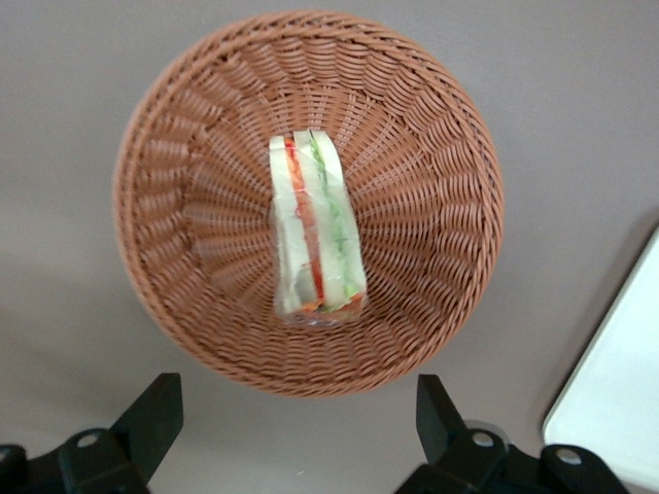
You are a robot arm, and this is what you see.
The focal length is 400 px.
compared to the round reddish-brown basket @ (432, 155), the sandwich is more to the left in this shot.
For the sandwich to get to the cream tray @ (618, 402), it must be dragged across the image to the right.
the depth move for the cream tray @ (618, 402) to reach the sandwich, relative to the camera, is closer
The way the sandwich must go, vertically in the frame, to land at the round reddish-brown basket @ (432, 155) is up.
